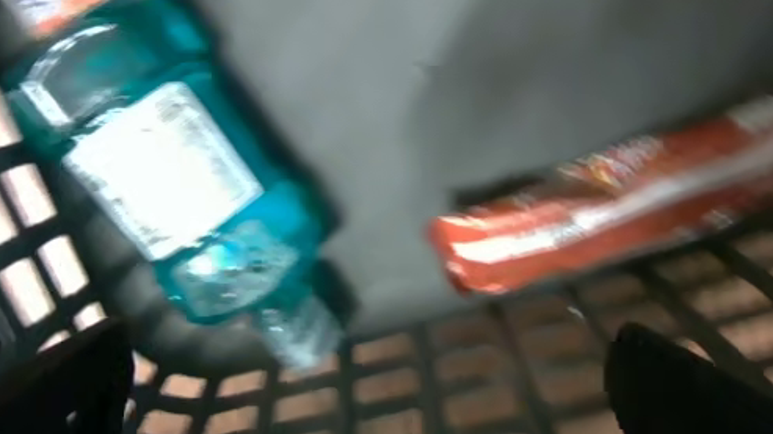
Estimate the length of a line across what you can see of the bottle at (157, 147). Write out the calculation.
Physical size: about 17.3 cm
Edges: (73, 24), (307, 366)
Size in pixels = sqrt((307 - 73)^2 + (366 - 24)^2) = 414 px
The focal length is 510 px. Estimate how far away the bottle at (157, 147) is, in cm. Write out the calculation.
Distance from the camera = focal length * physical size / size in pixels = 510 * 17.3 / 414 = 21.3 cm
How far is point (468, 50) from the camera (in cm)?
22.8
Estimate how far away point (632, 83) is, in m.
0.231
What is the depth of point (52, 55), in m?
0.198
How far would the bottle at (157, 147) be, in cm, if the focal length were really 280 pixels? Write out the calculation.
Distance from the camera = focal length * physical size / size in pixels = 280 * 17.3 / 414 = 11.7 cm
